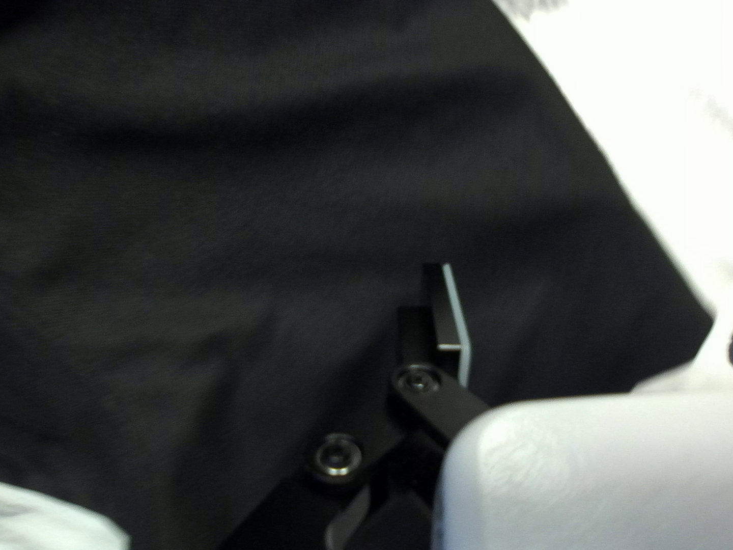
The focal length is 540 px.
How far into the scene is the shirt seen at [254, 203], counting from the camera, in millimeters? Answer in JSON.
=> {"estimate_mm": 202}
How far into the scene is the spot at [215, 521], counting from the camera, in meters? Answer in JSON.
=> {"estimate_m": 0.245}
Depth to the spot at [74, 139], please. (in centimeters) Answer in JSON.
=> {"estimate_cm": 18.6}
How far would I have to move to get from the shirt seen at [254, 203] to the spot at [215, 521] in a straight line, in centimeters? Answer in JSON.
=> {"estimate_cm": 14.8}
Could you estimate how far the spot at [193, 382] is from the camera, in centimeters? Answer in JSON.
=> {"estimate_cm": 21.9}
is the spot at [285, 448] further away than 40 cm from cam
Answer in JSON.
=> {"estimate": false}
